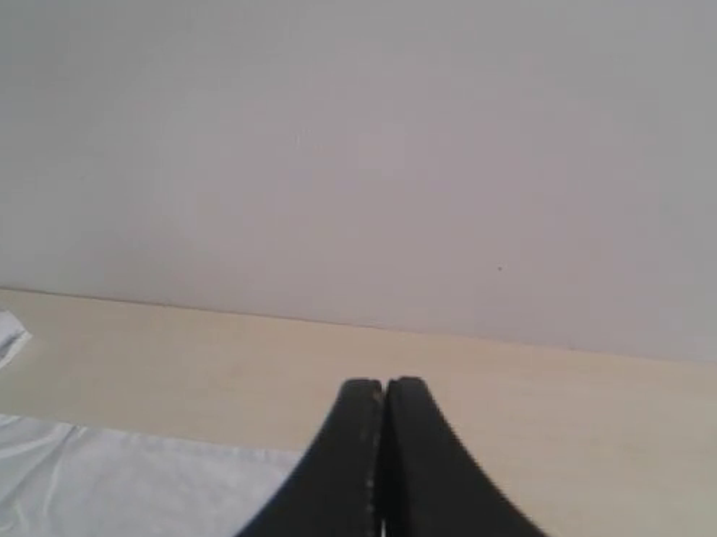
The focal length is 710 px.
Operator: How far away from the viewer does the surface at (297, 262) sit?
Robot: Around 642mm.
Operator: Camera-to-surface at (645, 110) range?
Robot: Around 518mm.
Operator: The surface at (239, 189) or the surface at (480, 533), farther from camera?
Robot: The surface at (239, 189).
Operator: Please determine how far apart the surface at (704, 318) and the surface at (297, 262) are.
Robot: Around 367mm.
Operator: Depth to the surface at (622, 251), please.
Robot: Around 599mm.
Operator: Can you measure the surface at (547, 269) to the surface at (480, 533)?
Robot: Around 566mm.
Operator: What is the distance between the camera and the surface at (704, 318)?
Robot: Around 633mm.
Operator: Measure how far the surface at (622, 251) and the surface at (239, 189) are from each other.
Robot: Around 328mm.
